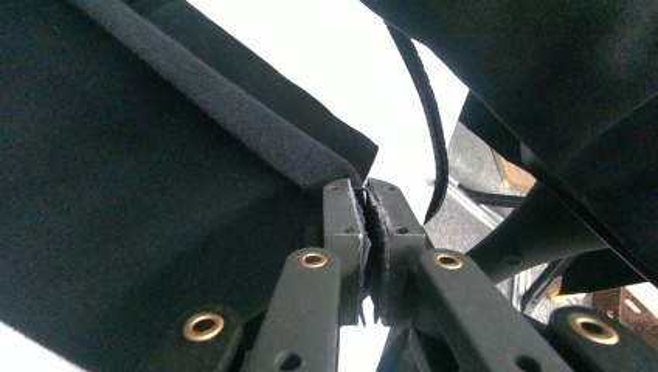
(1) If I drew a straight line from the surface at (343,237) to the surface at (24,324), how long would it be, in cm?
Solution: 15.5 centimetres.
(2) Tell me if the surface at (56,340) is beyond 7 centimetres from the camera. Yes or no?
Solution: Yes.
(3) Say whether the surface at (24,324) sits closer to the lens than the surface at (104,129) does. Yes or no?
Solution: Yes.
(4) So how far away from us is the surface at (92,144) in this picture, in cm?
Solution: 19.4 centimetres.
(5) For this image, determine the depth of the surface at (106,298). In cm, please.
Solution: 16.0 centimetres.
